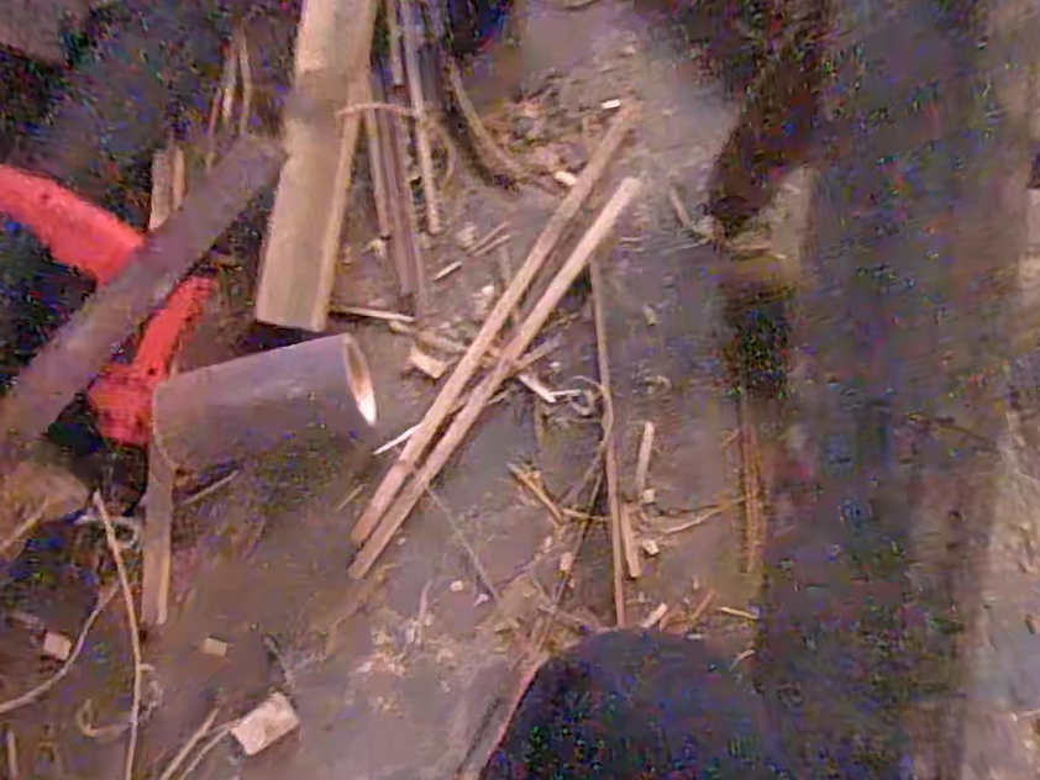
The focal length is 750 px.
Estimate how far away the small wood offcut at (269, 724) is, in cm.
65.2
